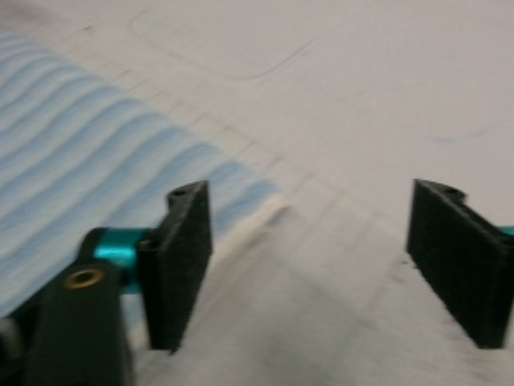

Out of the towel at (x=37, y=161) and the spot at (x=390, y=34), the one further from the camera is the spot at (x=390, y=34).
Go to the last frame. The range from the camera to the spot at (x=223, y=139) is 19.8 cm.
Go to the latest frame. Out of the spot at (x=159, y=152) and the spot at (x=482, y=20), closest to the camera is the spot at (x=159, y=152).
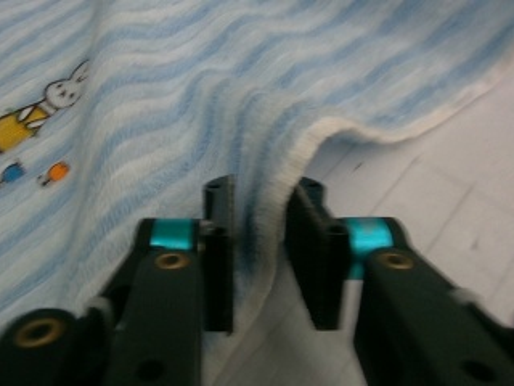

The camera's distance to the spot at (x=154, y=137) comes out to 11.6 cm.
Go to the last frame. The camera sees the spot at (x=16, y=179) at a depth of 12.4 cm.
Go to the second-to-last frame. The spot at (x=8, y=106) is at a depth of 23.0 cm.
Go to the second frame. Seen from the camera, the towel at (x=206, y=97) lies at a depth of 12.6 cm.
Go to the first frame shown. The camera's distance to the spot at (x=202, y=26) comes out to 27.7 cm.
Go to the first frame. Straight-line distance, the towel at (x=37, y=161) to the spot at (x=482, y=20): 31.9 cm.
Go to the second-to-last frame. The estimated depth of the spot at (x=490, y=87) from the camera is 20.8 cm.
